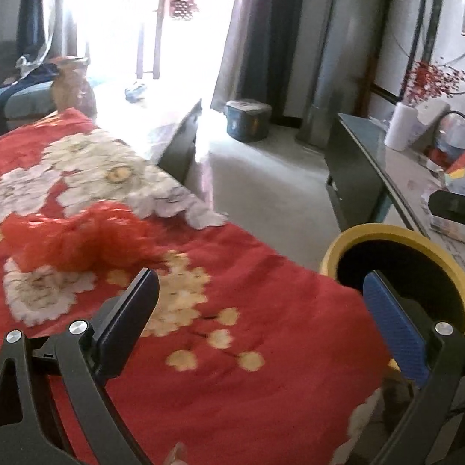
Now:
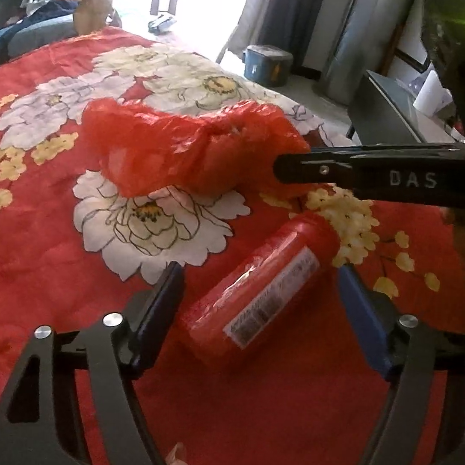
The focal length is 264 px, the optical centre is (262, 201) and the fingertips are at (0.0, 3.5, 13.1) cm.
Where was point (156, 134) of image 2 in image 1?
[35, 235]
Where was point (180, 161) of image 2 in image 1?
[49, 251]
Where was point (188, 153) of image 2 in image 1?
[52, 246]
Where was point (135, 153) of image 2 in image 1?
[26, 247]
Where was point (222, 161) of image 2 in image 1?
[73, 250]
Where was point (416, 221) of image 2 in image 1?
[260, 297]
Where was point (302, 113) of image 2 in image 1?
[178, 194]
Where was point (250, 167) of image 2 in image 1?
[95, 254]
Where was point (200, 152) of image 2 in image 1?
[60, 245]
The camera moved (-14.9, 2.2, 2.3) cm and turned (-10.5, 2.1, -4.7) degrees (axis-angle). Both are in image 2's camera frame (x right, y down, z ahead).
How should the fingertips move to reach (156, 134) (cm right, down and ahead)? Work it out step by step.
Same point in image 1: (35, 235)
Lens distortion: too large to triangulate
Depth by eye ≈ 13.7 cm
Right of the camera ≈ -5.9 cm
Down from the camera ≈ -3.8 cm
From the fingertips = (right, down, depth) - fingertips = (-5.9, -3.8, 13.7) - (0.0, 3.5, 13.1) = (-5.9, -7.3, 0.6) cm
Between the fingers? no
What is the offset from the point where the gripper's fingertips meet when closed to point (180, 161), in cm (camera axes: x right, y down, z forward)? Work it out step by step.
Same point in image 1: (49, 251)
Lens distortion: too large to triangulate
Depth by eye ≈ 14.2 cm
Right of the camera ≈ -4.6 cm
Down from the camera ≈ -2.2 cm
From the fingertips = (right, down, depth) - fingertips = (-4.6, -2.2, 14.2) - (0.0, 3.5, 13.1) = (-4.6, -5.7, 1.1) cm
Between the fingers? no
